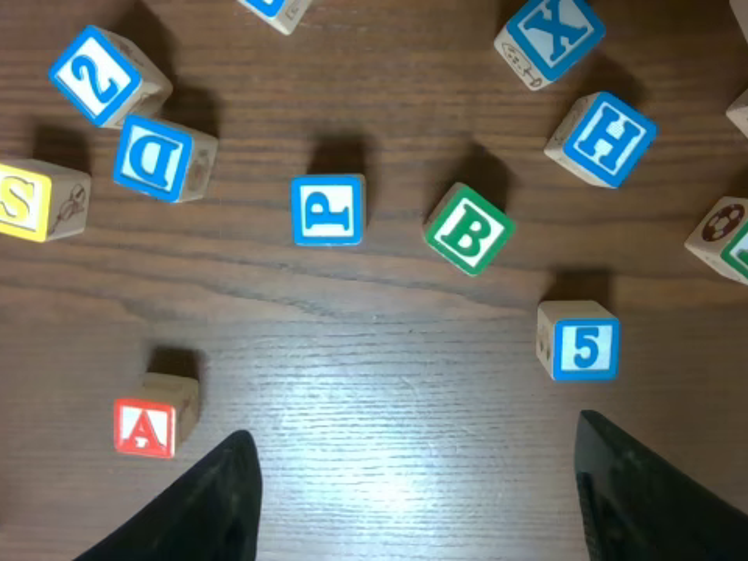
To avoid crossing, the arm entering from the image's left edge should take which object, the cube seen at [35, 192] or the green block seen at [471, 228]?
the cube

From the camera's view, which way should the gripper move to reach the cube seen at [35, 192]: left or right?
left

